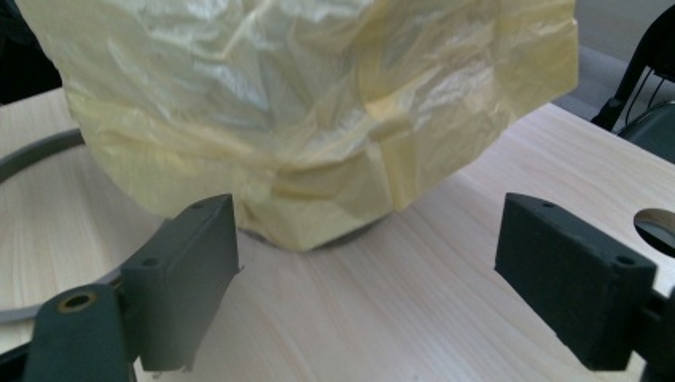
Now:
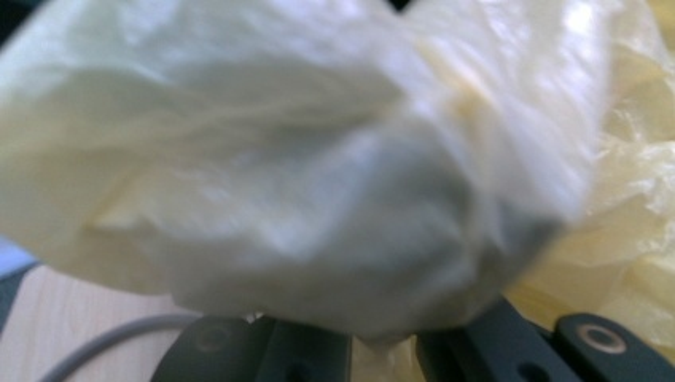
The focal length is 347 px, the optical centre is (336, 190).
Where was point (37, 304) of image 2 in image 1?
out of view
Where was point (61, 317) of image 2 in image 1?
out of view
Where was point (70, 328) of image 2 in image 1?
out of view
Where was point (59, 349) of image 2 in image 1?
out of view
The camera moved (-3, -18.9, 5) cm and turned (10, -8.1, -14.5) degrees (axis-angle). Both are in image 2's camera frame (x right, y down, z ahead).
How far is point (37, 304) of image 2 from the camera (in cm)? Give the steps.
Same point in image 1: out of view, so can't triangulate
Estimated depth ≈ 37.5 cm
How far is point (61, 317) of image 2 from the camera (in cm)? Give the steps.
Same point in image 1: out of view, so can't triangulate
Estimated depth ≈ 36.6 cm
